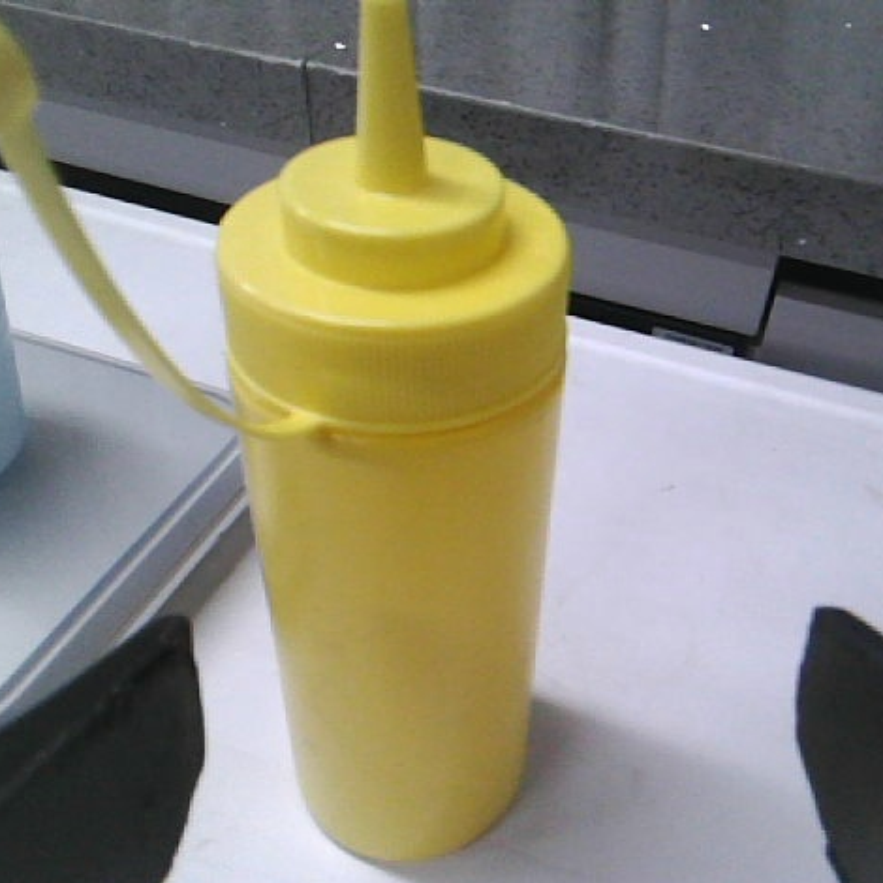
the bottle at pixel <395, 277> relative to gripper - left 19 millimeters / up 43 millimeters / forward 42 millimeters
